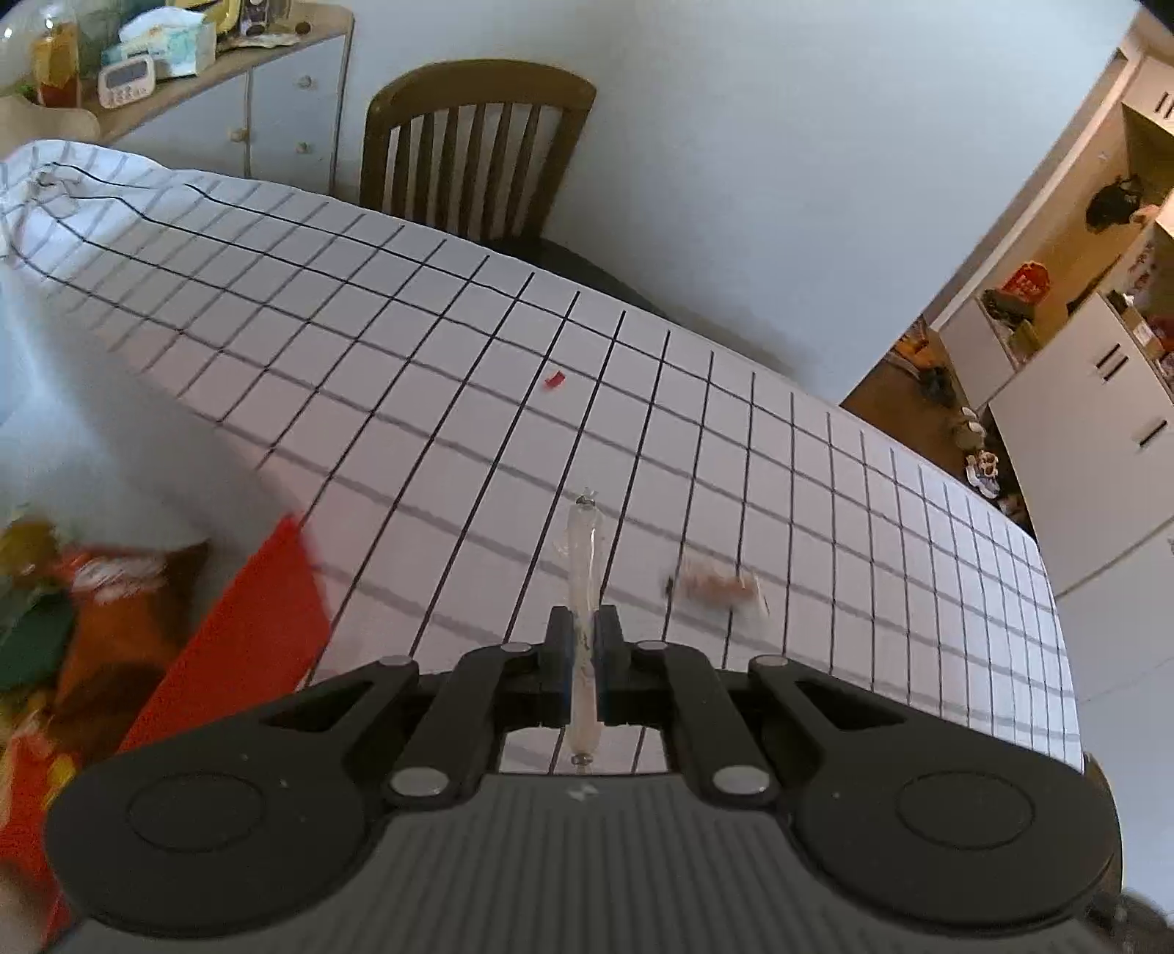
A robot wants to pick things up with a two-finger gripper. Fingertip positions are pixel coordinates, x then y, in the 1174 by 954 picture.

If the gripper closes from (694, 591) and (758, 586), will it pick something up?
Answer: No

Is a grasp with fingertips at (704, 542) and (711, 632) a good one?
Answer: No

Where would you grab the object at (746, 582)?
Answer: [[726, 563], [729, 616]]

